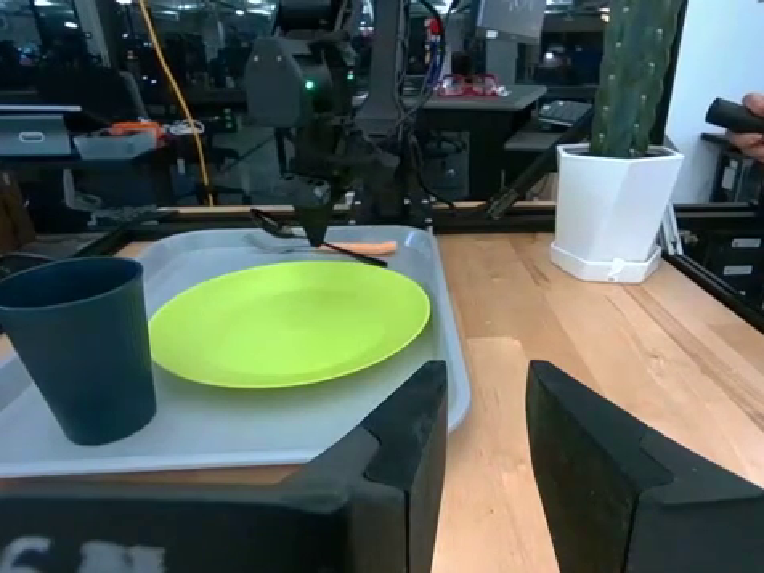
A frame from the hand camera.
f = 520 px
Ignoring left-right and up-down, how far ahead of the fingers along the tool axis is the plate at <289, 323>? Approx. 13.8 inches.
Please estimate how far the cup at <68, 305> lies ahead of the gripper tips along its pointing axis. Approx. 6.6 inches.
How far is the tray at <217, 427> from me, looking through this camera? Approx. 13.9 inches.
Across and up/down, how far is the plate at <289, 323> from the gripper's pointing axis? 5.9 inches to the left; 5.4 inches down.
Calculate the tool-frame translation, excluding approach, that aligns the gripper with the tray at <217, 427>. 6.3 inches to the left; 5.9 inches down.
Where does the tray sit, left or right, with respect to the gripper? Left.
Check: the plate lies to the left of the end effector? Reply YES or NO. YES.
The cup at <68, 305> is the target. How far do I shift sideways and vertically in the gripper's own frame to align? 8.5 inches to the left; 1.9 inches down.
